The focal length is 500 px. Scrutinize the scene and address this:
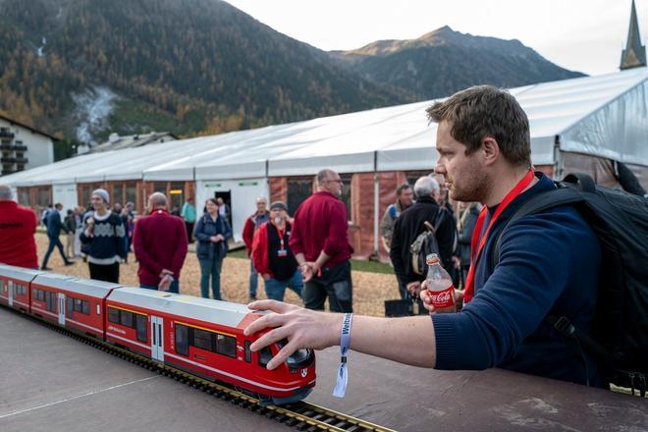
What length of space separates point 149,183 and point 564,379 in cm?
2218

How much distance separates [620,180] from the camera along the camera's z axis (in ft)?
41.4

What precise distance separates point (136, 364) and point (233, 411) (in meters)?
1.20

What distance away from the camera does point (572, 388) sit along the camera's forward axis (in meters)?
2.05

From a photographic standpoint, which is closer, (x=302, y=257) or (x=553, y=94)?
(x=302, y=257)

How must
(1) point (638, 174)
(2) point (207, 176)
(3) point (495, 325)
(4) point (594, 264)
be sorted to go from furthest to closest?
1. (2) point (207, 176)
2. (1) point (638, 174)
3. (4) point (594, 264)
4. (3) point (495, 325)

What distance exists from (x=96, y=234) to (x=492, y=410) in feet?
21.5

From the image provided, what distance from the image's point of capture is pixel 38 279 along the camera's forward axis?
523 cm

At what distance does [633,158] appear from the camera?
13.6 meters

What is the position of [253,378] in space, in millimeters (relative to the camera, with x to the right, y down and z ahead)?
(-347, 802, 2451)

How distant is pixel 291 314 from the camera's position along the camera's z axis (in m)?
1.48

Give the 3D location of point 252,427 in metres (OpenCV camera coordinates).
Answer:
(-0.29, 0.88, 2.05)

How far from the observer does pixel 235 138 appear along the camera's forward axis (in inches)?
1058

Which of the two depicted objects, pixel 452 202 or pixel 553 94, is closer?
pixel 452 202

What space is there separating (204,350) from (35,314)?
3310 millimetres

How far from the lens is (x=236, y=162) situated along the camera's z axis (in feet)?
58.5

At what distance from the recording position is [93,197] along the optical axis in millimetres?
7141

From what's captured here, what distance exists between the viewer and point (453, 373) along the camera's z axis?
2486mm

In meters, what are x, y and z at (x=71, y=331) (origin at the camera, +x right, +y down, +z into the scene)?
(-2.26, 1.03, 4.44)

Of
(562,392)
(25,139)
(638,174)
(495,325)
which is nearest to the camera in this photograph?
(495,325)

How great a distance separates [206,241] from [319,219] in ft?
12.3

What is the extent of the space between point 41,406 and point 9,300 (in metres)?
4.22

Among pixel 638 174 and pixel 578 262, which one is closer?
pixel 578 262
